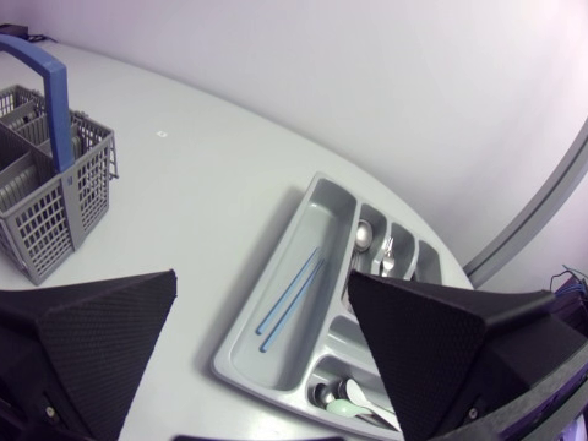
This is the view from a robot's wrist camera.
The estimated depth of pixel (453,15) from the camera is 435 mm.
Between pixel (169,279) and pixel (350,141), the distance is 682 mm.
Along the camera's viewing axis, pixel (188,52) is 598 mm out.
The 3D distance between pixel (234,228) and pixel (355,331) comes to 210 mm.
